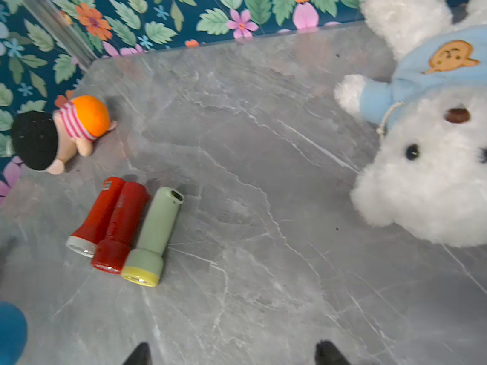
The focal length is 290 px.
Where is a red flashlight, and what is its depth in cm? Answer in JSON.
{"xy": [115, 246], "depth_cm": 38.0}
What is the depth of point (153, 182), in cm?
45.9
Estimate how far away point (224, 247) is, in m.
0.355
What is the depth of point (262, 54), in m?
0.497
